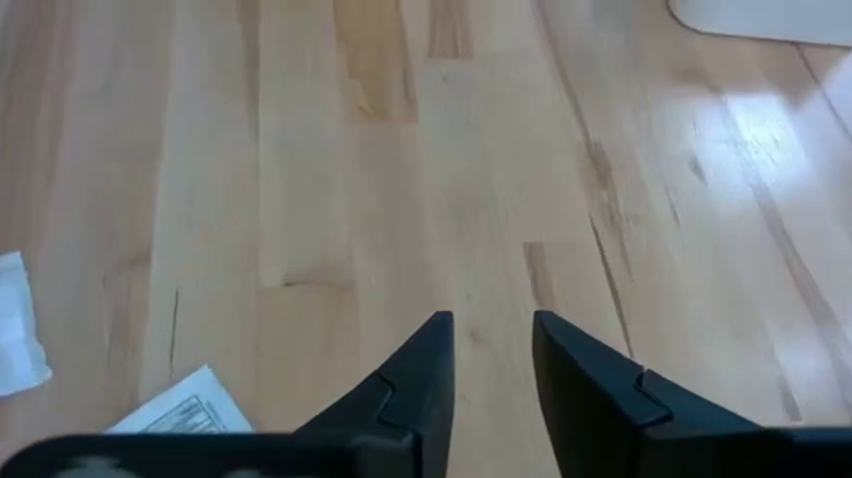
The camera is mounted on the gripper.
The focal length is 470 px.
**What's the camera depth reading for the small white packet at <23, 367>?
[A] 27.8 cm
[B] 18.3 cm**
B

**Please report the left/right offset of the small white packet at <23, 367> from the gripper.
[A] 18.1 cm to the right
[B] 18.1 cm to the left**
B

**In the robot's wrist image, does the tool tip move up or down to aim at the small white packet at <23, 367>?
[A] down
[B] up**
A

